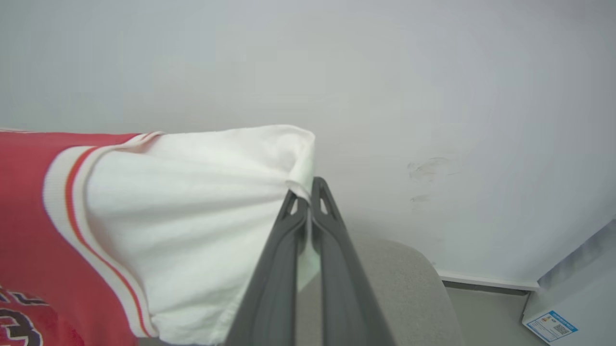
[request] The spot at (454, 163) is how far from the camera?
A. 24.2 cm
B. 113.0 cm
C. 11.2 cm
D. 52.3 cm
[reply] D. 52.3 cm
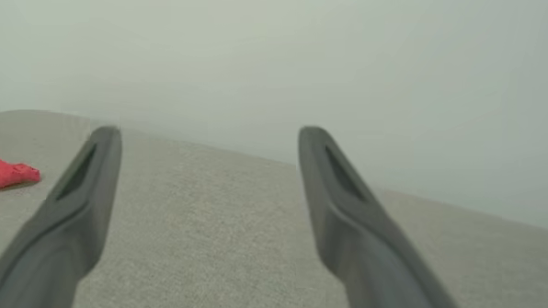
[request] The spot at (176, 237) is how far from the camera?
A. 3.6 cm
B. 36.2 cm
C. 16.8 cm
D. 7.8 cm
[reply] B. 36.2 cm
